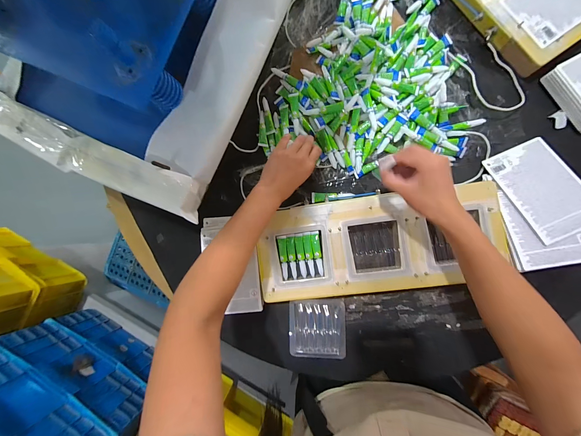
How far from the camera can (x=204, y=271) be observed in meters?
0.308

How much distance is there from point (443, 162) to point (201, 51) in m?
0.366

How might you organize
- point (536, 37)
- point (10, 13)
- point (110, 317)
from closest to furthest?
point (10, 13)
point (536, 37)
point (110, 317)

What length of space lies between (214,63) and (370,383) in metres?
0.603

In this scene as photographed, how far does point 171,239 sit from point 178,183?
225 millimetres

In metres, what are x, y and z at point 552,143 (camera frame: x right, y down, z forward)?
(0.470, -0.135, 0.440)

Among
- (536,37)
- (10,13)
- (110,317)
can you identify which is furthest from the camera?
(110,317)

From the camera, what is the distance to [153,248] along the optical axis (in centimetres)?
53.0

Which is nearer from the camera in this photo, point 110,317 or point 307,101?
point 307,101

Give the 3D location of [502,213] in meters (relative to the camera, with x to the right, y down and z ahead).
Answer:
(0.365, -0.009, 0.422)

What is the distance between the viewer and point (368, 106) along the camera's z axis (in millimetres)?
454

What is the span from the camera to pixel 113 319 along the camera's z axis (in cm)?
75.0

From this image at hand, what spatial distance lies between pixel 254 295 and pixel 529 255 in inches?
18.74

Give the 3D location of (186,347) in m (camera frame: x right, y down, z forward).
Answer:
(-0.110, 0.136, 0.259)

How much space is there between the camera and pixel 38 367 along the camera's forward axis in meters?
0.515

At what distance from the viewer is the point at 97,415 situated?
487 mm

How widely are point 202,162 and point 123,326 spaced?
0.674 m

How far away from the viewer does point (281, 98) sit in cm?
49.9

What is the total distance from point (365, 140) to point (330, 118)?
7.9 centimetres

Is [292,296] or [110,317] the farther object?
[110,317]

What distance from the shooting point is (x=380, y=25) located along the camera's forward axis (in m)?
0.475

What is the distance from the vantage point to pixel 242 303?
47.7cm

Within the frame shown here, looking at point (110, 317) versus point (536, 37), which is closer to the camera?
point (536, 37)
